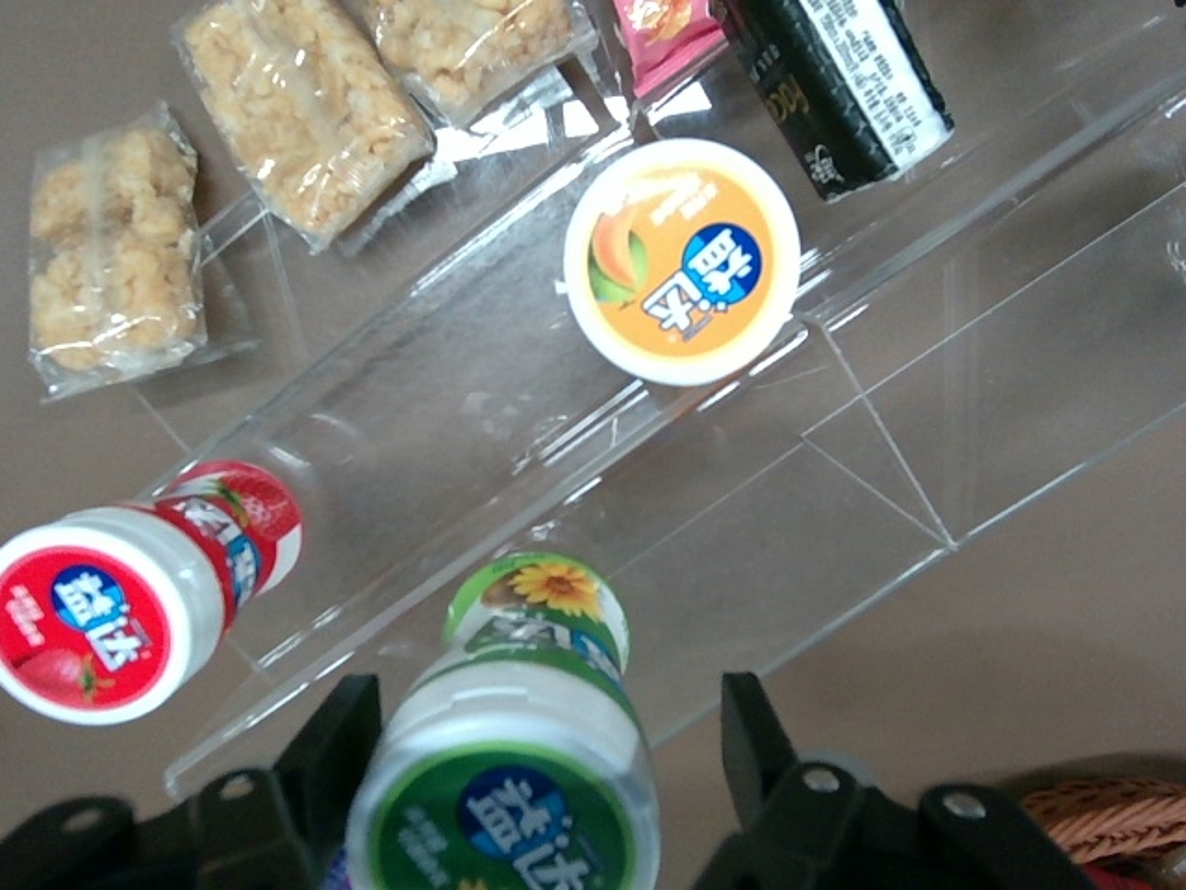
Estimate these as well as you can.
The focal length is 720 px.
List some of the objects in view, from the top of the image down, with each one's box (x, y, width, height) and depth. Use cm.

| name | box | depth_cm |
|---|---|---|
| clear plastic tray | [167, 0, 1019, 794] | 33.1 |
| pink snack packet | [613, 0, 112, 98] | 25.3 |
| black cylindrical package | [713, 0, 240, 200] | 18.1 |
| wrapped rice cracker | [176, 0, 258, 252] | 27.8 |
| wrapped rice cracker | [358, 0, 239, 128] | 25.8 |
| wrapped rice cracker | [30, 106, 176, 293] | 27.8 |
| orange and white container | [563, 139, 238, 247] | 16.1 |
| red and white bottle | [0, 462, 302, 263] | 17.9 |
| brown woven basket | [1023, 779, 163, 85] | 32.1 |

